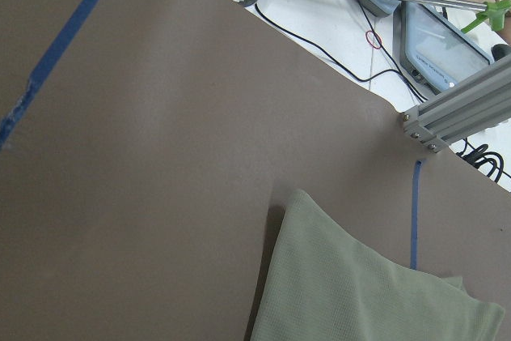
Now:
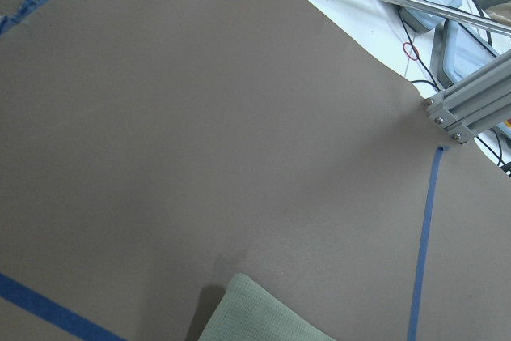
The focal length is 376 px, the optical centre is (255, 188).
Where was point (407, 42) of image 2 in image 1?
[369, 30]
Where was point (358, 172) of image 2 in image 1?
[351, 211]
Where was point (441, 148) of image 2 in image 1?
[419, 162]
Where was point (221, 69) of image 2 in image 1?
[211, 139]
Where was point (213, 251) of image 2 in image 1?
[238, 340]
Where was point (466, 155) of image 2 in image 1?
[442, 161]
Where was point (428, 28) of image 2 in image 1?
[388, 13]
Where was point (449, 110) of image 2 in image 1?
[425, 126]
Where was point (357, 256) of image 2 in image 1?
[362, 299]
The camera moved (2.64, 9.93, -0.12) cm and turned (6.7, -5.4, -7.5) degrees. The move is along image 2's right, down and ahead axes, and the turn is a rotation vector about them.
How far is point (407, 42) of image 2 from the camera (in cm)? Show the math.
In image 1: (369, 30)
Lens distortion: small
With the camera's turn undone = (369, 30) rotated by (-6.7, 5.4, 7.5) degrees = (421, 93)
Parallax in y = 93 − 42 = 51 px
Pixels from centre = 93 − 188 = -95 px
Depth = (focal length × move down − pixels from centre × move ahead) ÷ parallax = (376 × 9.93 − (-95) × (-0.12)) ÷ 51 = (3733.68 − 11.4) ÷ 51 = 3722.28 ÷ 51 = 73.0 cm
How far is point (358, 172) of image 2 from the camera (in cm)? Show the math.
In image 1: (351, 211)
Lens distortion: small
With the camera's turn undone = (351, 211) rotated by (-6.7, 5.4, 7.5) degrees = (385, 272)
Parallax in y = 272 − 172 = 100 px
Pixels from centre = 272 − 188 = 84 px
Depth = (focal length × move down − pixels from centre × move ahead) ÷ parallax = (376 × 9.93 − 84 × (-0.12)) ÷ 100 = (3733.68 − (-10.08)) ÷ 100 = 3743.76 ÷ 100 = 37.4 cm
